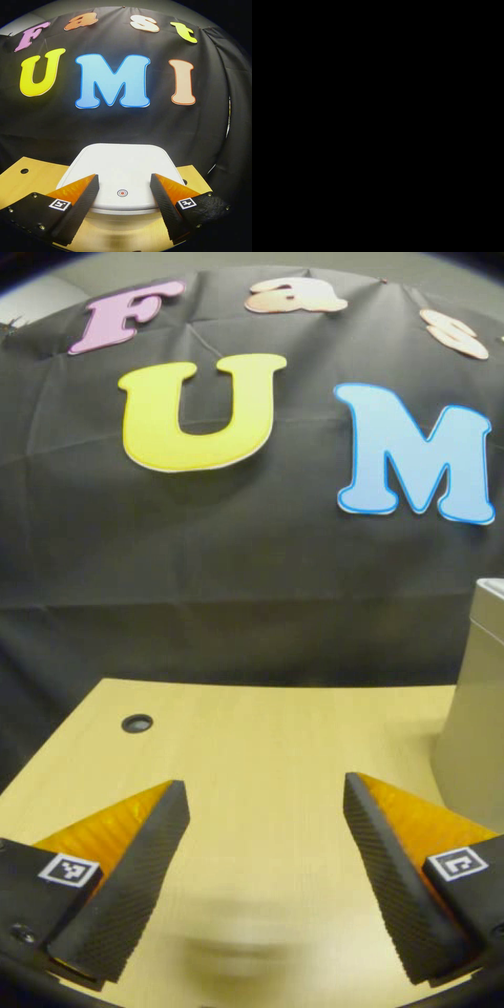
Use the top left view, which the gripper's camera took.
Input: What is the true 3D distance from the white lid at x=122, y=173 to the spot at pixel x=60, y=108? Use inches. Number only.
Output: 18.3
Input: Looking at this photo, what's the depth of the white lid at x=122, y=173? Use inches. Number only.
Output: 6.9
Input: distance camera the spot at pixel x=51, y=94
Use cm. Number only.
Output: 44.0
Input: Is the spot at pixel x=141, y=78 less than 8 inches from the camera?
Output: No.
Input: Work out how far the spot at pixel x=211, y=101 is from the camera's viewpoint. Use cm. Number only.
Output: 53.6
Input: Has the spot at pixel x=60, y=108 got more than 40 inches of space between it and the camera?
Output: No.
